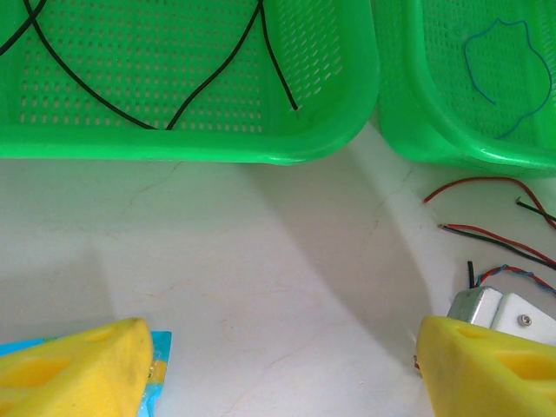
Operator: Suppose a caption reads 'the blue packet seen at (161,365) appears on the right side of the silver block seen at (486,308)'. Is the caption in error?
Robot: yes
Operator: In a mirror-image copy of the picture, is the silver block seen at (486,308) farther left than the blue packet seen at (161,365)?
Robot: yes
